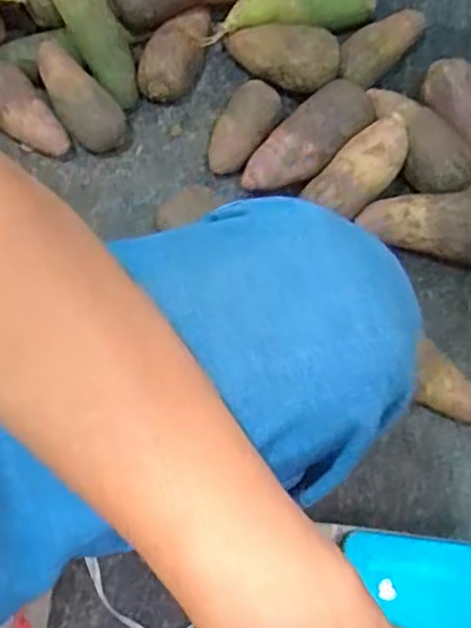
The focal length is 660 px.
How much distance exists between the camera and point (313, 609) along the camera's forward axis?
0.204 metres

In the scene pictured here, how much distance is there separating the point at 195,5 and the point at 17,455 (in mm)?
713

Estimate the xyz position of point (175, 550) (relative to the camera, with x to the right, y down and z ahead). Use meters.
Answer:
(-0.019, 0.075, 0.205)

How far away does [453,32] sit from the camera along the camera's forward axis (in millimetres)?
933

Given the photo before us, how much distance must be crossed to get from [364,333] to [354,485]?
1.598ft

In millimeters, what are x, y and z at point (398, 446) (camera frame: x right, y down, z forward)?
(171, 140, 704)

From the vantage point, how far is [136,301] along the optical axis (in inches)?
9.28

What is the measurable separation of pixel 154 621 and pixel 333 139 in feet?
1.831

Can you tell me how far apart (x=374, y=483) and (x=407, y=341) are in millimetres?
469

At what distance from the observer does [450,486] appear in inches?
27.56

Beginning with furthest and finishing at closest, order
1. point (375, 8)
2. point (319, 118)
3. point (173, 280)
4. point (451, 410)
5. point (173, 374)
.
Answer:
point (375, 8), point (319, 118), point (451, 410), point (173, 280), point (173, 374)

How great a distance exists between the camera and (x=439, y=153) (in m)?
0.781

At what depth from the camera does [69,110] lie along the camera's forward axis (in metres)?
0.765

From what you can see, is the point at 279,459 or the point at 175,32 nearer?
the point at 279,459

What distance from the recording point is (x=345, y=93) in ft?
2.559

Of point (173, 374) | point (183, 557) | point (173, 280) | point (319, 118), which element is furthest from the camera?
point (319, 118)

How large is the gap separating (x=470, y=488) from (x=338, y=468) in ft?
1.518

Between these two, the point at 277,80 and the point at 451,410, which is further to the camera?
the point at 277,80

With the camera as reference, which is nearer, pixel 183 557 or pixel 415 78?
pixel 183 557

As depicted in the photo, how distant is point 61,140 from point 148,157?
0.109m

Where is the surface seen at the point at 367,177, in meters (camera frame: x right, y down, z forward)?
(0.146, -0.150, 0.753)

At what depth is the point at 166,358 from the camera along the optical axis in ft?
0.749

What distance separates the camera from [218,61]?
2.833 feet
